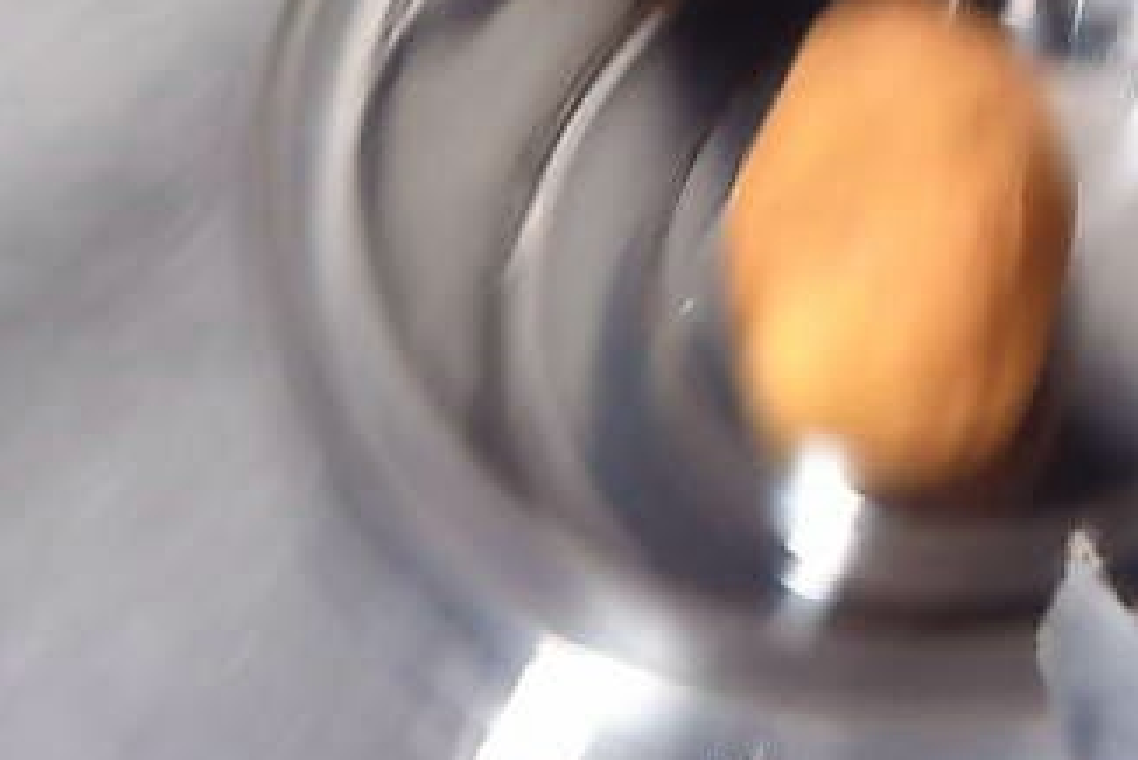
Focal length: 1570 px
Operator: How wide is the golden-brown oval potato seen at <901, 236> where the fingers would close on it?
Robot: 6.2cm
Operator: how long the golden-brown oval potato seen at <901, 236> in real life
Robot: 8.7cm
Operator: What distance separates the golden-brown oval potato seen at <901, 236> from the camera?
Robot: 27.4cm
